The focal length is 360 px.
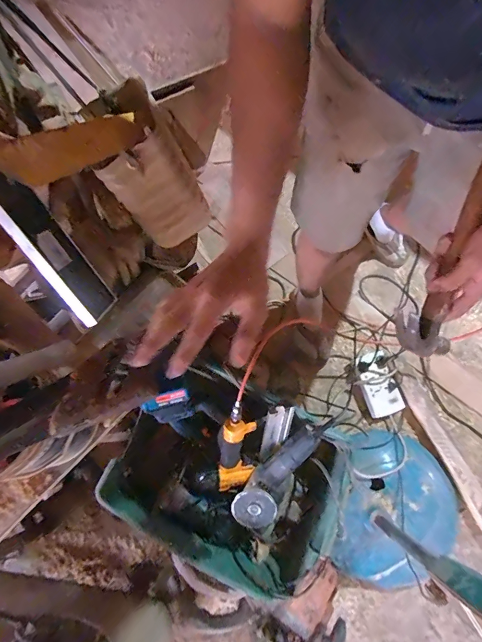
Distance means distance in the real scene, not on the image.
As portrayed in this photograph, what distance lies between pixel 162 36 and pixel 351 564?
2150 millimetres

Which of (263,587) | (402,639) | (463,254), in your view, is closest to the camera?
(463,254)

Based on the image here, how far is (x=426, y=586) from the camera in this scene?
0.60 metres

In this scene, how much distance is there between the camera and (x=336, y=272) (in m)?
1.28

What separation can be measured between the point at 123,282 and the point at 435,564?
28.79 inches

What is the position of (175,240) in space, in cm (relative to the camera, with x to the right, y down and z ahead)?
(-10.4, -12.9, 58.2)

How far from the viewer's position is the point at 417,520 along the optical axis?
100.1 centimetres

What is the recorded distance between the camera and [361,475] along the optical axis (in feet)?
3.44

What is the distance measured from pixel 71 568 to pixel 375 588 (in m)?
0.88

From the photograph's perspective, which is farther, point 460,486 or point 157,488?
point 460,486

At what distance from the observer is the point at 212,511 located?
0.91 meters

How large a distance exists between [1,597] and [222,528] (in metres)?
0.65

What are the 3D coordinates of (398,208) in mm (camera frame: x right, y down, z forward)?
(386, -276, 896)

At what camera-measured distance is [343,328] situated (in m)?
1.23

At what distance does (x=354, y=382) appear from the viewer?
117.1 cm

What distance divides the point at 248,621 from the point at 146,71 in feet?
6.50

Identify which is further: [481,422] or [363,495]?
[481,422]

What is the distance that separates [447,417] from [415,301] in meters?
0.39

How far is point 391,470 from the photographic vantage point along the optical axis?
1.06 m

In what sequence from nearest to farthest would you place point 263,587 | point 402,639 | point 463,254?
point 463,254 < point 263,587 < point 402,639

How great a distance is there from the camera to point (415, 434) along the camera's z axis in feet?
3.69

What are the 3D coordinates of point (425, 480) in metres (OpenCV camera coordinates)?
(0.536, 0.465, 1.061)
